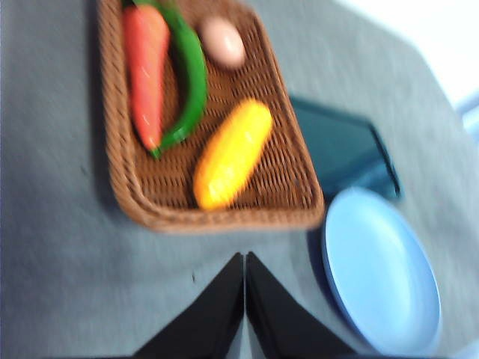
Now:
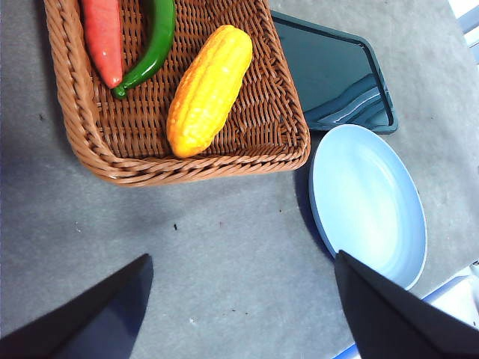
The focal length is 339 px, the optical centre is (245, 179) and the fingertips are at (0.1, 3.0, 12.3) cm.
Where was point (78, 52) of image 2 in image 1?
[127, 116]
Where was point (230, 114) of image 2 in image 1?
[248, 174]
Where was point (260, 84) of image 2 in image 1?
[277, 149]
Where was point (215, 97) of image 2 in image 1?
[238, 158]
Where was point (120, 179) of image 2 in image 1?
[152, 224]
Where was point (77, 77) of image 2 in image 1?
[124, 135]
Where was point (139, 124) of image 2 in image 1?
[168, 180]
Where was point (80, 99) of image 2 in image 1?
[125, 153]
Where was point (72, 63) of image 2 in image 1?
[122, 124]
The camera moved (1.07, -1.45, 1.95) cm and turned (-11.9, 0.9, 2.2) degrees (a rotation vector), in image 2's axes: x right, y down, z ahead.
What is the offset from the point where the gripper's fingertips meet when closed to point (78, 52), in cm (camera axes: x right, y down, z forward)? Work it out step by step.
Match in image 1: (127, 116)
Lens distortion: small
With the camera's turn undone = (127, 116) rotated by (11.9, -0.9, -2.2) degrees = (109, 44)
Disparity in x = 109 - 78 = 31 px
Pixels from centre = 109 - 245 = -136 px
Depth = (focal length * move right - pixels from centre * move ahead) / disparity = (339 * 1.07 - (-136) * 1.95) / 31 = (362.73 - (-265.2)) / 31 = 627.93 / 31 = 20.3 cm
Right of the camera = (x - centre x) * depth / focal length = (78 - 245) * 20.3 / 339 = -10.0 cm
Down from the camera = (y - centre y) * depth / focal length = (52 - 179) * 20.3 / 339 = -7.6 cm
Offset = (right, down, depth) - fingertips = (-10.0, -7.6, 20.3) - (0.1, 3.0, 12.3) = (-10.1, -10.6, 8.0) cm
Would closing now pinch that exact spot? no
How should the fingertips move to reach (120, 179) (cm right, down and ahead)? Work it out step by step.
Match in image 1: (152, 224)
Lens distortion: small
With the camera's turn undone = (152, 224) rotated by (11.9, -0.9, -2.2) degrees = (147, 157)
Disparity in x = 147 - 120 = 27 px
Pixels from centre = 147 - 245 = -98 px
Depth = (focal length * move right - pixels from centre * move ahead) / disparity = (339 * 1.07 - (-98) * 1.95) / 27 = (362.73 - (-191.1)) / 27 = 553.83 / 27 = 20.5 cm
Right of the camera = (x - centre x) * depth / focal length = (120 - 245) * 20.5 / 339 = -7.6 cm
Down from the camera = (y - centre y) * depth / focal length = (179 - 179) * 20.5 / 339 = 0.0 cm
Offset = (right, down, depth) - fingertips = (-7.6, 0.0, 20.5) - (0.1, 3.0, 12.3) = (-7.7, -3.0, 8.2) cm
Would closing now pinch that exact spot? no
